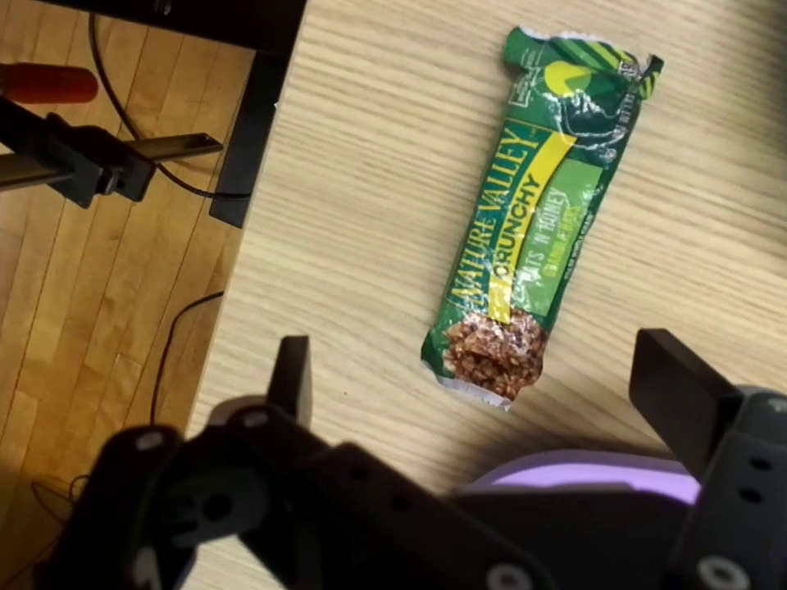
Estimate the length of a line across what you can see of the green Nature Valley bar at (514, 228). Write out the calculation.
True size ≈ 13.0 cm
Edges: (452, 386), (590, 37)
Size in the image = √((590 − 452)² + (386 − 37)²) = 375 px
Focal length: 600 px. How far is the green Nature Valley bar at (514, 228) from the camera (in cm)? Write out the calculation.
Distance from the camera = focal length × true size ÷ size in the image = 600 × 13.0 ÷ 375 = 20.8 cm
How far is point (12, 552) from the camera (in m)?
1.330
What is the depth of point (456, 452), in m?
0.259
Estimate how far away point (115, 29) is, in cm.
95.1
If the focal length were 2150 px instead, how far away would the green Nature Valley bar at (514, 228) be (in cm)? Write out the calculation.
Distance from the camera = focal length × true size ÷ size in the image = 2150 × 13.0 ÷ 375 = 74.5 cm
